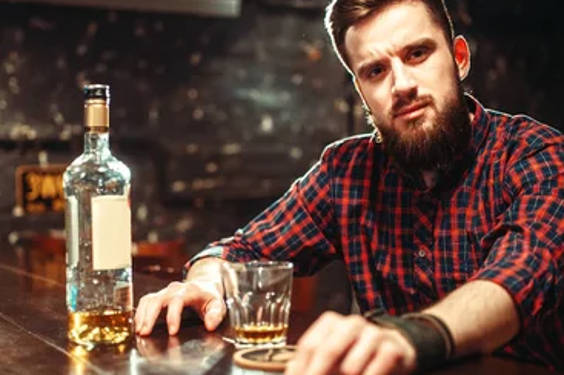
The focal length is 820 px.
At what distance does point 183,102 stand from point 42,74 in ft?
2.15

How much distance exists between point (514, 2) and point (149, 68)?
223 centimetres

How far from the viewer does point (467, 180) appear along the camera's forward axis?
5.39ft

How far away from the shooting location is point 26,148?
343 centimetres

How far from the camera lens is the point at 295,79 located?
4051 millimetres

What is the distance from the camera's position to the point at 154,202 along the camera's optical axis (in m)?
3.73

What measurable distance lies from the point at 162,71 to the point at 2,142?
79 centimetres

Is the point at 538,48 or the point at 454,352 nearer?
the point at 454,352

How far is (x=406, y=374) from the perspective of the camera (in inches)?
36.4

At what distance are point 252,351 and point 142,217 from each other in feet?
8.83

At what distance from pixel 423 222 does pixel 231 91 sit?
2.31m

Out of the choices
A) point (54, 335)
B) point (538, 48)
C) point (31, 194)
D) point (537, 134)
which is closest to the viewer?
point (54, 335)

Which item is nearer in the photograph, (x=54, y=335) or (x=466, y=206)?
(x=54, y=335)

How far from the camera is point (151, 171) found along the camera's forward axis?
371 centimetres

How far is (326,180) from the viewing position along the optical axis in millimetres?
1881

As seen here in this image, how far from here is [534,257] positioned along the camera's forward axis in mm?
1236

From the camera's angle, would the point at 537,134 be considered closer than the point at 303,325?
No

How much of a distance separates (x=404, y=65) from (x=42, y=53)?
2.21 meters

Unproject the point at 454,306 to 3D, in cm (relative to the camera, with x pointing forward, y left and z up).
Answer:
(106, -22, -15)

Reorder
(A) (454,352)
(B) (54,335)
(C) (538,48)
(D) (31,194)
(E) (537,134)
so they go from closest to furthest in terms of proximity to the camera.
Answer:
1. (A) (454,352)
2. (B) (54,335)
3. (E) (537,134)
4. (D) (31,194)
5. (C) (538,48)

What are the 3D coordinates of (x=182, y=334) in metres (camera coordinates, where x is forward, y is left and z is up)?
(1.23, 0.15, -0.22)

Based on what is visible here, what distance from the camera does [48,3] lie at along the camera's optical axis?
345 centimetres

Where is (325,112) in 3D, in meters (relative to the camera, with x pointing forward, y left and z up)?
(4.12, -0.21, 0.37)
